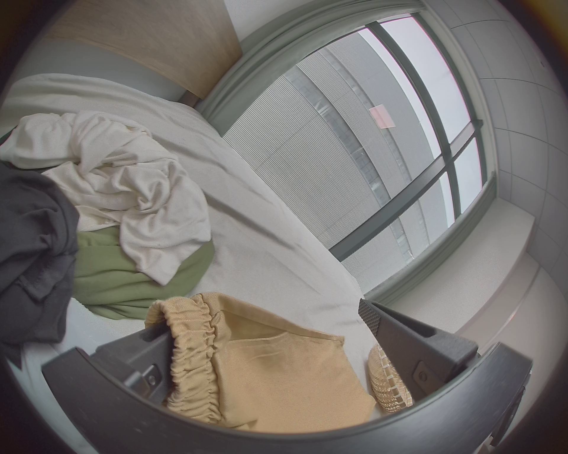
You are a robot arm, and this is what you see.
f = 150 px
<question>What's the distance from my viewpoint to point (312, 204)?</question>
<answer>Somewhere near 119.6 cm.</answer>
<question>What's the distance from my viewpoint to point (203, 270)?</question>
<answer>Somewhere near 19.5 cm.</answer>
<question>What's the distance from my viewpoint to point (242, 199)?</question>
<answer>Somewhere near 45.7 cm.</answer>
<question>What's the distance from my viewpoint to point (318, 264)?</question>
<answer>Somewhere near 69.5 cm.</answer>
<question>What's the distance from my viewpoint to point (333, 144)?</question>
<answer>Somewhere near 100.7 cm.</answer>
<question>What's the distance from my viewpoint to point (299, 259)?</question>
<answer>Somewhere near 52.2 cm.</answer>
